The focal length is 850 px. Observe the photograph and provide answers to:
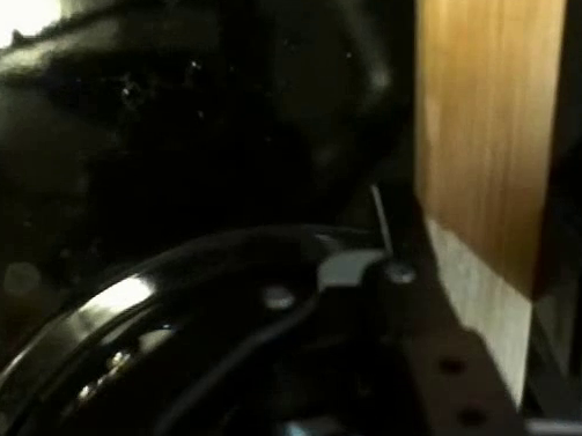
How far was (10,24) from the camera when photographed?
258mm

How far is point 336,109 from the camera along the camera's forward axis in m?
0.282

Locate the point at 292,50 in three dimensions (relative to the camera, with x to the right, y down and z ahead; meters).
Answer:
(0.000, -0.055, 0.276)

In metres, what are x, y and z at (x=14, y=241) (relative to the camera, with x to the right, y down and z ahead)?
(-0.085, 0.007, 0.268)

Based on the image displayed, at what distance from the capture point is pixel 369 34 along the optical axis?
11.04 inches

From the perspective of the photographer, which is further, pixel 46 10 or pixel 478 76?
pixel 46 10

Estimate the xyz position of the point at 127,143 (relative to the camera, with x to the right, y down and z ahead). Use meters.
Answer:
(-0.051, -0.024, 0.270)

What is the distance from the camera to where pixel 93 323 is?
0.274 meters

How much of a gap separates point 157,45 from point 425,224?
0.147 metres

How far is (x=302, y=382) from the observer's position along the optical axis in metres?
0.120

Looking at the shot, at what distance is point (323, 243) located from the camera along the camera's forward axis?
0.284 meters

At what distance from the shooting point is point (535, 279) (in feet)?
0.542

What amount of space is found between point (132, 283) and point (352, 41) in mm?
107

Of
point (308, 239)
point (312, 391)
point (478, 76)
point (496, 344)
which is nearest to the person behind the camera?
point (312, 391)

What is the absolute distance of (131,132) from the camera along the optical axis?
27.0 cm

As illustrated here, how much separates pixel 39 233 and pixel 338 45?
113 millimetres

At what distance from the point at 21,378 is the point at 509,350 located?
0.165 metres

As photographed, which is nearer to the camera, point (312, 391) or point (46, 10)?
point (312, 391)

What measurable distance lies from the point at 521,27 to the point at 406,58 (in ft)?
0.476

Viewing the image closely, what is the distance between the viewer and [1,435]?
0.273 m

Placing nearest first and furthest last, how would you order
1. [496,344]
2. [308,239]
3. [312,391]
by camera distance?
[312,391], [496,344], [308,239]

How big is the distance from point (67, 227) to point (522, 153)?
0.164 metres
